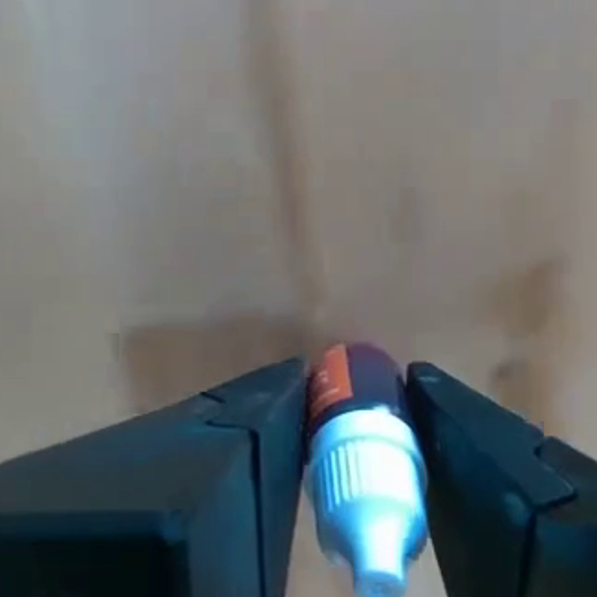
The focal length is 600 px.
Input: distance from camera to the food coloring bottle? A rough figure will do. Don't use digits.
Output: eighty millimetres
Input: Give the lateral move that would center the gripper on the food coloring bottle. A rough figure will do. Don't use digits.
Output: left by four millimetres
